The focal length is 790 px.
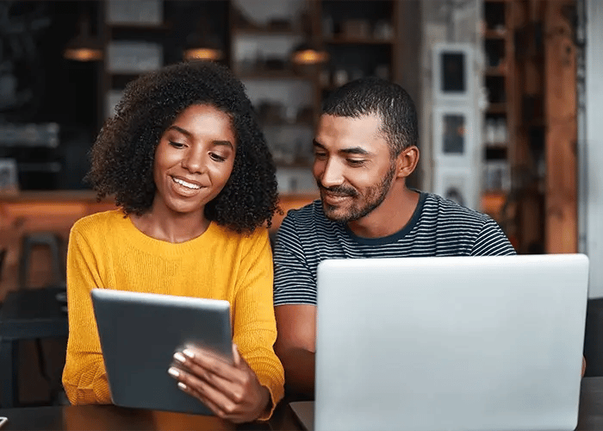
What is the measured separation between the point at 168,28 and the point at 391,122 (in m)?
6.32

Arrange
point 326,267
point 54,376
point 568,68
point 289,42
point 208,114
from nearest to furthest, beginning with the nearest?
point 326,267, point 208,114, point 54,376, point 568,68, point 289,42

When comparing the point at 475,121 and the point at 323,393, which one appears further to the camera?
the point at 475,121

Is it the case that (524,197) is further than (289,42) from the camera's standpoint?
No

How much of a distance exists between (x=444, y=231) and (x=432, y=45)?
362 centimetres

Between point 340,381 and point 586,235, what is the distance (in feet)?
8.91

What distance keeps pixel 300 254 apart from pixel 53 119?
21.8ft

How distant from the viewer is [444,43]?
516cm

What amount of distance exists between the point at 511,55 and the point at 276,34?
2349mm

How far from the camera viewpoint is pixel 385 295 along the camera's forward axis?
1.08 metres

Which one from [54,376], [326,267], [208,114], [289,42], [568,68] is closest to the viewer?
[326,267]

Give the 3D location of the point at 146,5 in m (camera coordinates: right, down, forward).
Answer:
(-1.51, -2.06, 7.73)

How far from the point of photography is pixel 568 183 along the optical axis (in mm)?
4969

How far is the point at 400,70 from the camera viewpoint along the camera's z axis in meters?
5.57

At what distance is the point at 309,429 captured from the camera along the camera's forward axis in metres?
1.22

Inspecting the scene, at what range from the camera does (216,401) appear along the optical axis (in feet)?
3.97

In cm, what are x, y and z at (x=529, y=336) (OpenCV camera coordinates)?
(33, 17, 113)

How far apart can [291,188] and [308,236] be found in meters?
5.66

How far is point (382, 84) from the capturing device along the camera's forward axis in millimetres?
1776

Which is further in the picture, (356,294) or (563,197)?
(563,197)

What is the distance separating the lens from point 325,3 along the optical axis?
25.7 ft

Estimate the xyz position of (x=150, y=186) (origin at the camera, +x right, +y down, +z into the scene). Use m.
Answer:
(-0.35, -0.07, 1.81)

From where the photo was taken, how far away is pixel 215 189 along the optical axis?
169 centimetres
